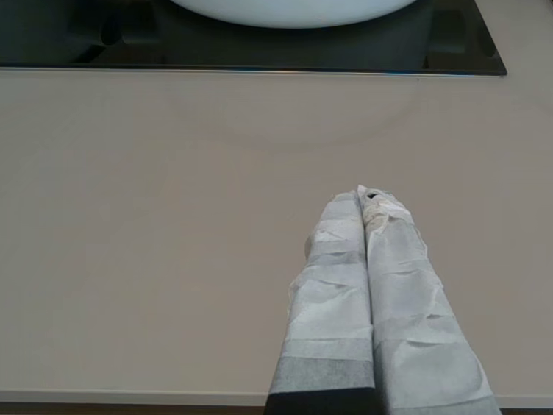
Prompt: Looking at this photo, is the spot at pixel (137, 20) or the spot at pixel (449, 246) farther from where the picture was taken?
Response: spot at pixel (137, 20)

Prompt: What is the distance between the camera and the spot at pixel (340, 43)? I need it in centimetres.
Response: 41.3

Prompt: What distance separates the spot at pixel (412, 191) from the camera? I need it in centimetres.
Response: 29.8

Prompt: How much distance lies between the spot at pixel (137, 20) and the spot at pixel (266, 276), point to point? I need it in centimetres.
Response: 30.6

